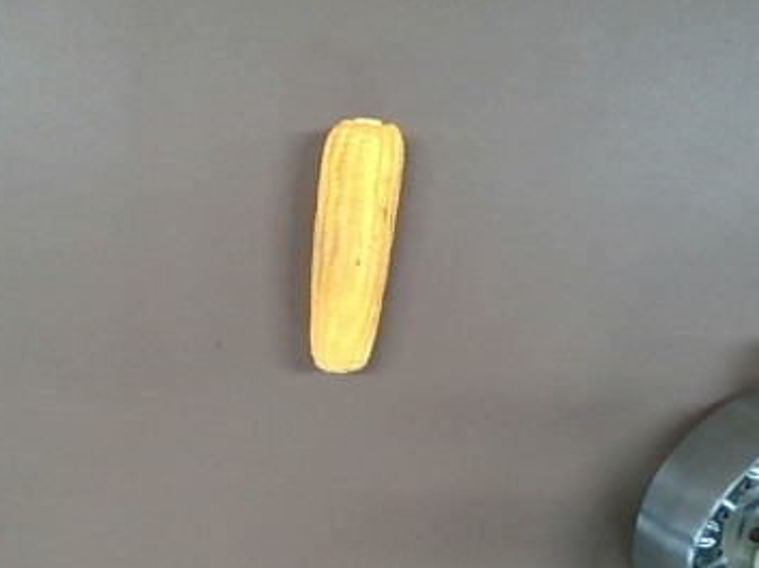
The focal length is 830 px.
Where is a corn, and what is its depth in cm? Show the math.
Position in the image: (361, 159)
Opposite edges: (334, 372), (368, 119)
Span in pixels = sqrt((368 - 334)^2 + (372 - 119)^2) = 255 px
Actual span ≈ 15.5 cm
Depth = focal length * actual span / span in pixels = 830 * 15.5 / 255 = 50.5 cm
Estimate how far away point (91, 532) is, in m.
0.590
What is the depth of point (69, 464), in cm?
57.8
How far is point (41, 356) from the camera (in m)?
0.560
